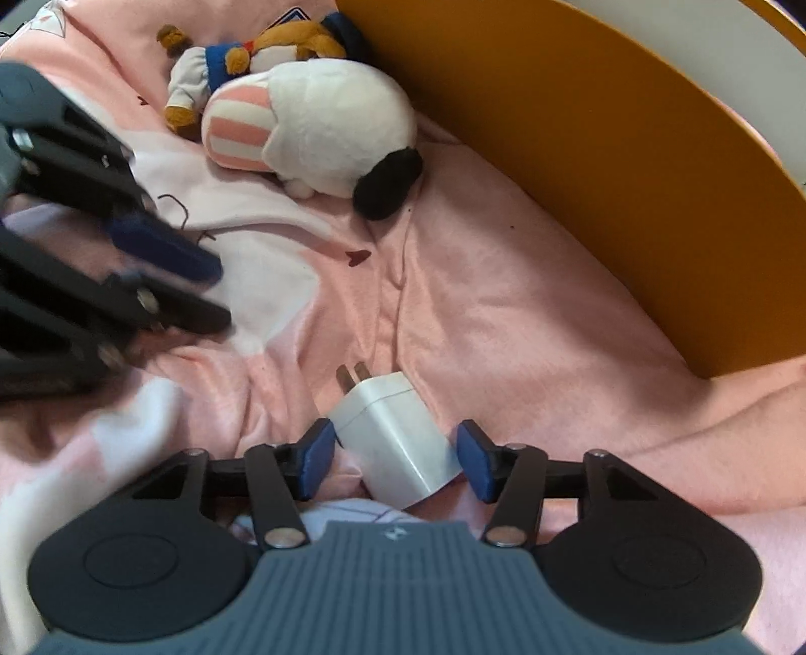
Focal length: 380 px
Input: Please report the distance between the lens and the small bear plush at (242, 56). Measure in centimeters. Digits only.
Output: 16
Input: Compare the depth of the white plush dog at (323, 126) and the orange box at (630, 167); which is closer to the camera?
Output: orange box
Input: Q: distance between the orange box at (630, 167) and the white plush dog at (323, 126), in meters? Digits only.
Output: 0.13
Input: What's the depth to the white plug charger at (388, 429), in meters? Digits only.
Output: 0.15
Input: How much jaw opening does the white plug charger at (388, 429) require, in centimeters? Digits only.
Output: 4
